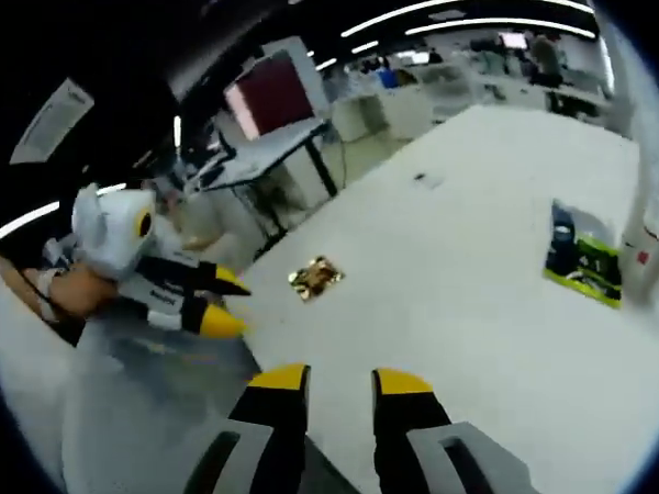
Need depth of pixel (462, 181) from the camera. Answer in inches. Around 13.7in.
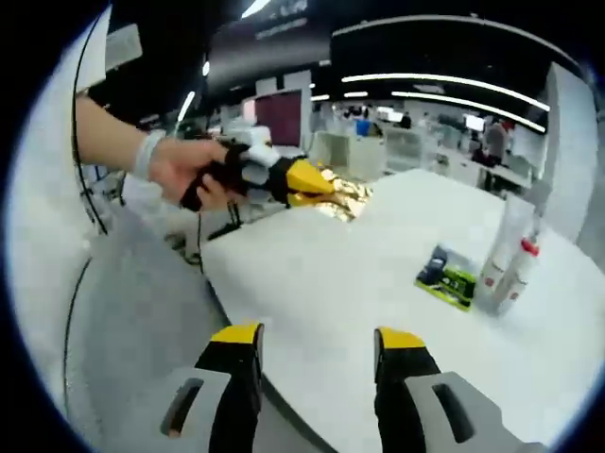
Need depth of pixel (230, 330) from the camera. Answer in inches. Around 3.6in.
